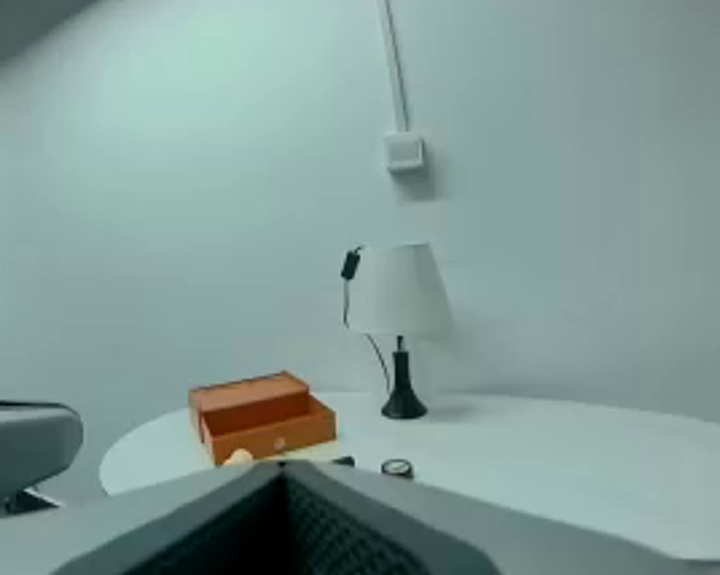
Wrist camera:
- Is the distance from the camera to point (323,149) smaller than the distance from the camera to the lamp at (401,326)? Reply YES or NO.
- NO
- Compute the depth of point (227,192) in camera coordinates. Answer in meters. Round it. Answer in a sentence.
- Point (227,192) is at a depth of 1.08 m.
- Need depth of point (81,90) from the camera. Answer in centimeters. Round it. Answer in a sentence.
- Relative to the camera, point (81,90) sits at a depth of 119 cm.
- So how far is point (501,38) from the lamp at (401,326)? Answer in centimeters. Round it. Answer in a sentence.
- A string stretched from point (501,38) to the lamp at (401,326) would measure 72 cm.
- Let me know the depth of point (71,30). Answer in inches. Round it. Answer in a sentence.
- The estimated depth of point (71,30) from the camera is 47 in.
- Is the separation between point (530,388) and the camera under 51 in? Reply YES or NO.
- YES
